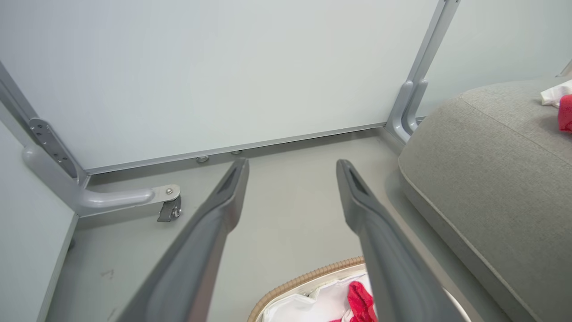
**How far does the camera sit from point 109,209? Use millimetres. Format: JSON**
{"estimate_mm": 454}

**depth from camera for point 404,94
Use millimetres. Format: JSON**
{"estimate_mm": 707}

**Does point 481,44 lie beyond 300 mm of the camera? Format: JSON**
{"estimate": true}

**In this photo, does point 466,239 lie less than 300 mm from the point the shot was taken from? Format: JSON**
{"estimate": false}

